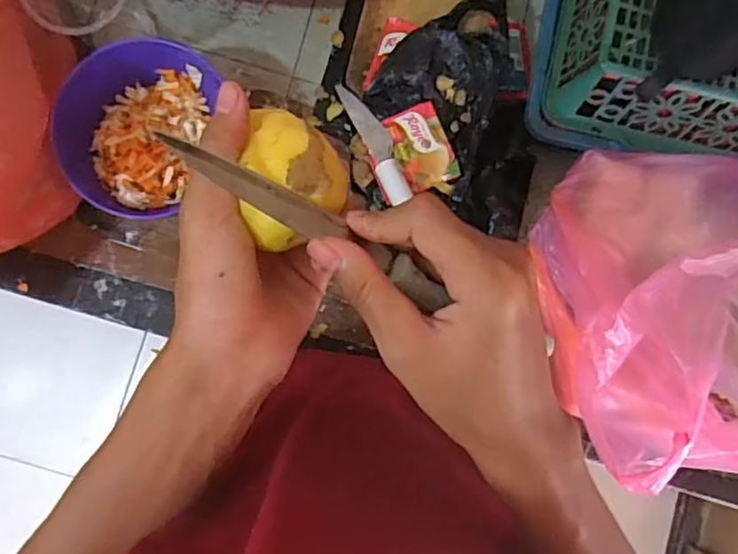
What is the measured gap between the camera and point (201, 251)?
27.4 cm

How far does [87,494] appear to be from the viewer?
278mm

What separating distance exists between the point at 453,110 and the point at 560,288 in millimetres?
201

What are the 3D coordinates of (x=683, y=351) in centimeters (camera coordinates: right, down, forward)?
(21.6, 5.1, 42.5)

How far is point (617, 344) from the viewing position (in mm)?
467

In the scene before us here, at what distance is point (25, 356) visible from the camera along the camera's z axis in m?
1.436

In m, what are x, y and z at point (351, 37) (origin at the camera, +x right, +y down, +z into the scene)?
(-0.017, -0.241, 0.625)

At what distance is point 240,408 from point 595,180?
0.391 meters

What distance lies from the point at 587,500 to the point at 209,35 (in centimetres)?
56.4

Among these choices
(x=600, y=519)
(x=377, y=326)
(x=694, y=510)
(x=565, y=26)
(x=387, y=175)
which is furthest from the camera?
(x=694, y=510)

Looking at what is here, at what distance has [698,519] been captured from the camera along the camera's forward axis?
1.293 m

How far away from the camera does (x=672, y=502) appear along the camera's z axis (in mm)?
1361

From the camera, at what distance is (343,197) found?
0.293 m

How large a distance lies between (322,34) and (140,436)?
19.00 inches

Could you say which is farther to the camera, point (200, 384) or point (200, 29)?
point (200, 29)

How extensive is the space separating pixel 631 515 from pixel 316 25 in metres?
1.261

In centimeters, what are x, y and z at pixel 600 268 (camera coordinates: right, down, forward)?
(19.7, -0.7, 52.5)

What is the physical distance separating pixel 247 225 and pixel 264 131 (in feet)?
0.145

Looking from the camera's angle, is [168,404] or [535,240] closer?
[168,404]

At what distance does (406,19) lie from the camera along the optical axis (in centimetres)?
62.9

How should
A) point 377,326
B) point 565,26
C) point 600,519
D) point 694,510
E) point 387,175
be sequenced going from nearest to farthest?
point 377,326 < point 600,519 < point 565,26 < point 387,175 < point 694,510

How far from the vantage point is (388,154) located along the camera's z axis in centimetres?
60.9

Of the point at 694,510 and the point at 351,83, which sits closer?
the point at 351,83
